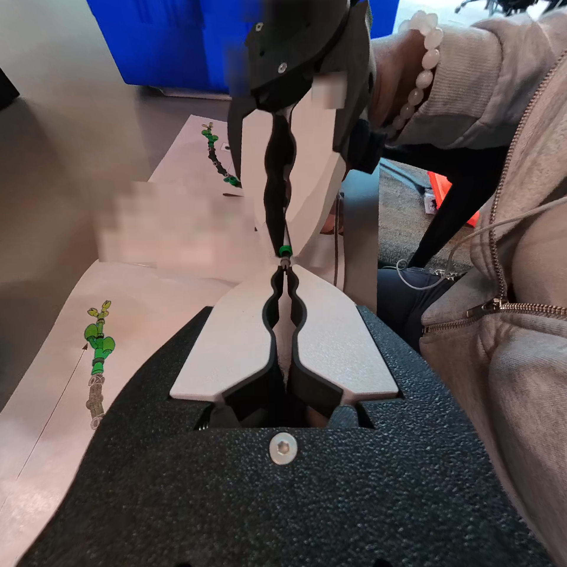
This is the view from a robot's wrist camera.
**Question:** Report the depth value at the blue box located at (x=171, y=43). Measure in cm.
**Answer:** It's about 22.9 cm away.

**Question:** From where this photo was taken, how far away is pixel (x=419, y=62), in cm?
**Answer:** Close to 16.5 cm.

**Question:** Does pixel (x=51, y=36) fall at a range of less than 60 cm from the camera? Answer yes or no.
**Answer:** yes

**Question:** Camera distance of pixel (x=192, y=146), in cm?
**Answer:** It's about 23.7 cm away.

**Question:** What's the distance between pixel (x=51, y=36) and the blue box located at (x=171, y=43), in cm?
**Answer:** I'd say 21.6 cm.

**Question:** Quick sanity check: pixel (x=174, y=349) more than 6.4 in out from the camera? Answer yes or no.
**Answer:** no

